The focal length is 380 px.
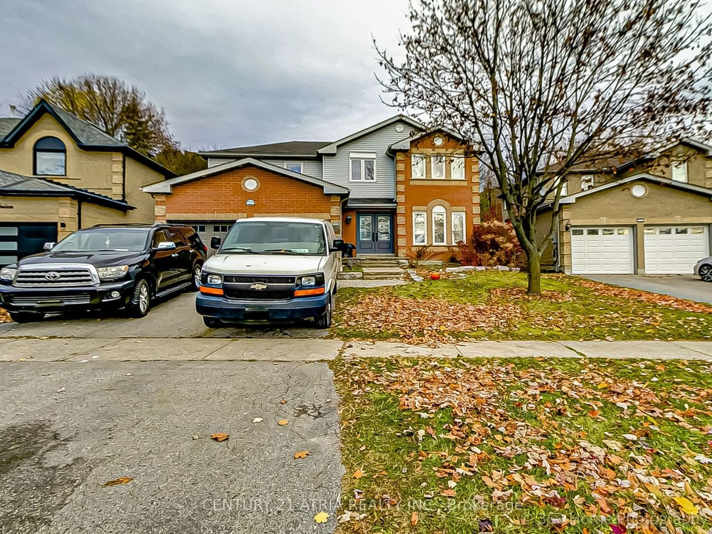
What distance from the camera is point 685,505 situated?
2.18m

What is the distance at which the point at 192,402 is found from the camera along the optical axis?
371cm

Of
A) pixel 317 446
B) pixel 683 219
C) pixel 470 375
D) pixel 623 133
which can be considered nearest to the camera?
pixel 317 446

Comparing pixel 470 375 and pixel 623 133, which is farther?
pixel 623 133

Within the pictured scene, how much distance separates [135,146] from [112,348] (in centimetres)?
3120

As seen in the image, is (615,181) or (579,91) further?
(615,181)

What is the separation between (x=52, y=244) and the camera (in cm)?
872

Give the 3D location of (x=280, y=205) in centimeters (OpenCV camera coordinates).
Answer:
(-320, -265, 1614)

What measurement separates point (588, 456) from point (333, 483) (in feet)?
6.07

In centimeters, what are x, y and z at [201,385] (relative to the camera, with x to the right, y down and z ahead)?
(-170, 131, 417)

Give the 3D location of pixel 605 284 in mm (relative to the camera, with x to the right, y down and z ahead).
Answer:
(9230, 634, 13696)

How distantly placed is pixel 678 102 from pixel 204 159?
26.9 metres

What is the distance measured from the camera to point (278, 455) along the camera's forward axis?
109 inches

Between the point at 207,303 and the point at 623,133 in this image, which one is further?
the point at 623,133

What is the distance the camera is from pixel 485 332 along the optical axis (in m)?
7.02

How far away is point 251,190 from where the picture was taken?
53.1ft

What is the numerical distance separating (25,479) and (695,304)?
13.0m

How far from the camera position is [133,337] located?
6541mm

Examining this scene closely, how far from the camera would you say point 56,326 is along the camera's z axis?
726cm

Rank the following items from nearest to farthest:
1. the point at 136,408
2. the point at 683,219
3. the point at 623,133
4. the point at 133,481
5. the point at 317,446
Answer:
the point at 133,481, the point at 317,446, the point at 136,408, the point at 623,133, the point at 683,219

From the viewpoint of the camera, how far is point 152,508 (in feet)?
7.13

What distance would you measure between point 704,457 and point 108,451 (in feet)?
14.3

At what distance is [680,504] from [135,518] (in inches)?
124
